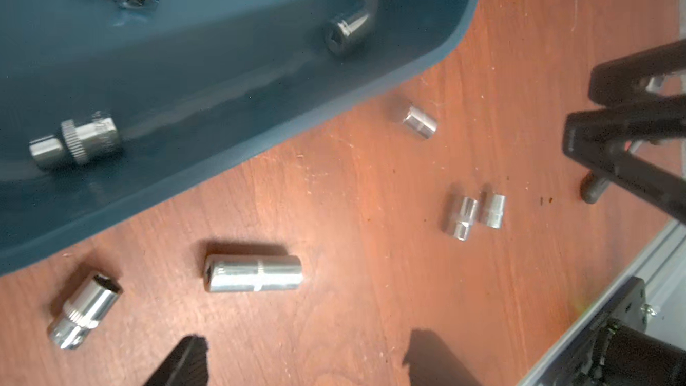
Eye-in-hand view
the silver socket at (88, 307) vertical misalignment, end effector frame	Down by 1.1 in.
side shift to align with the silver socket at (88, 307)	Left by 3.6 in.
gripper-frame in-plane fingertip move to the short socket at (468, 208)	Right by 4.4 in, then down by 2.4 in.
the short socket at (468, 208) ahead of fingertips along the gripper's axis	5.4 in.
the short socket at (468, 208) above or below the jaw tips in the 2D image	Above.
